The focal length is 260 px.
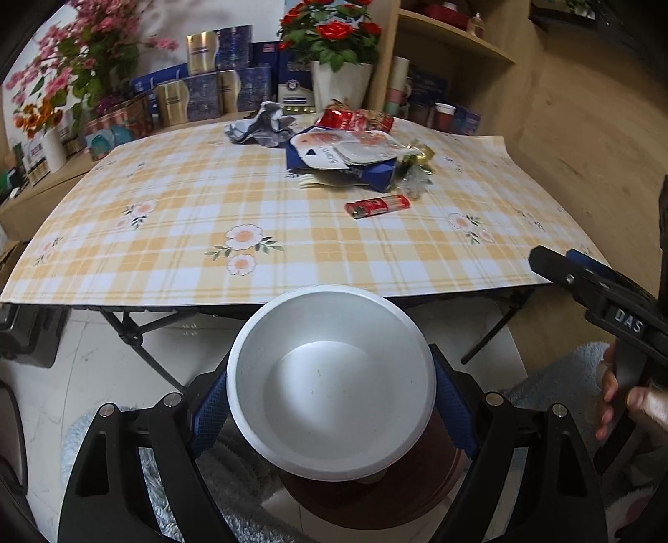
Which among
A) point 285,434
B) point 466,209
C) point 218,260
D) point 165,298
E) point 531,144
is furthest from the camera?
point 531,144

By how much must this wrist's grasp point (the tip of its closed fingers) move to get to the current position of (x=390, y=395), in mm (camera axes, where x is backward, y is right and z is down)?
(20, 28, 21)

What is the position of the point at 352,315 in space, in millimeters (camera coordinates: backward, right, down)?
(-124, 10, 18)

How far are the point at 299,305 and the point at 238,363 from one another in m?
0.040

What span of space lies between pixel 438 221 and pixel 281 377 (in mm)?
271

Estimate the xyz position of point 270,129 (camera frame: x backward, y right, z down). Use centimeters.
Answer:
(-39.2, -10.9, -26.3)

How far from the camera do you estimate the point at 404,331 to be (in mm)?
112

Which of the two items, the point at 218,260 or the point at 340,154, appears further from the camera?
the point at 340,154

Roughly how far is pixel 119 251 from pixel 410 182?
0.372 meters

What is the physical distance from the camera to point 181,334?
668mm

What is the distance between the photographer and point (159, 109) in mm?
600

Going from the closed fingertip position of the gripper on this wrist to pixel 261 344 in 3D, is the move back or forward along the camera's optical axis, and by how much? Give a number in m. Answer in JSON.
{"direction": "back", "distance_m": 0.021}

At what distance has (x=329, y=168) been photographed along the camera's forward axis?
28.2cm

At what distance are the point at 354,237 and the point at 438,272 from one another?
0.092 m

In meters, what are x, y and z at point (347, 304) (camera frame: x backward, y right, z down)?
(-0.123, 0.007, 0.013)

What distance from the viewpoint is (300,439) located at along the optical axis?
0.094 m

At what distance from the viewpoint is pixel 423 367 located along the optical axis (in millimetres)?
100

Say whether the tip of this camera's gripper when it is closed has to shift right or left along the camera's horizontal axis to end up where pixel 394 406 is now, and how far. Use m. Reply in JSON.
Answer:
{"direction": "right", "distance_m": 0.029}

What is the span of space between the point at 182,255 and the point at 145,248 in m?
0.054

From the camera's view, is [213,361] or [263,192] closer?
[263,192]

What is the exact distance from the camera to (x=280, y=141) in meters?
0.395

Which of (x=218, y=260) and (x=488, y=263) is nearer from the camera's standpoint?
(x=218, y=260)

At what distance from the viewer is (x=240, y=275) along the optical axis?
0.214 metres

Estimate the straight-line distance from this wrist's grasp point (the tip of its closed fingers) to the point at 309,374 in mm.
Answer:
20

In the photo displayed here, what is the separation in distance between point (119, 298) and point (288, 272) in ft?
0.554

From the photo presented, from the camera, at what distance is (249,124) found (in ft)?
1.287

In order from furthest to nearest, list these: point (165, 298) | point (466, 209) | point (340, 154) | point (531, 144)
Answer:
point (531, 144), point (466, 209), point (340, 154), point (165, 298)
